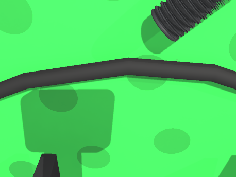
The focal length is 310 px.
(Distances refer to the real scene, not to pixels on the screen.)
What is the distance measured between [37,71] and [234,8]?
6.8cm

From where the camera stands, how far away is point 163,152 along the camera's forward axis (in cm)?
13.4

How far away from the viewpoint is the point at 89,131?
0.425 feet

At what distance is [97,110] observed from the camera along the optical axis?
0.123 meters

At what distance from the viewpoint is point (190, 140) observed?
0.129m

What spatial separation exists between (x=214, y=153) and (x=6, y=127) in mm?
89

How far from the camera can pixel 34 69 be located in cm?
11.3

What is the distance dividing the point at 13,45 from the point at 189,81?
0.063m

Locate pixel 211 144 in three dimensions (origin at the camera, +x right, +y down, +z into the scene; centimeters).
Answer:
(3.9, 2.4, 13.0)

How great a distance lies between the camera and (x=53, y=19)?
0.101m

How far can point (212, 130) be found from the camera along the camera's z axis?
0.411ft

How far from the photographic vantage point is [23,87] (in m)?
0.111

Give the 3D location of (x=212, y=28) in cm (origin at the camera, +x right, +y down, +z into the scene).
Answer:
(3.0, -1.9, 10.0)

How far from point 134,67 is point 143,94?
0.054 feet

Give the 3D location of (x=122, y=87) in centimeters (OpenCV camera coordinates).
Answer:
(0.2, 0.0, 11.5)

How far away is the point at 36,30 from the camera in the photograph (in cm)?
10.4
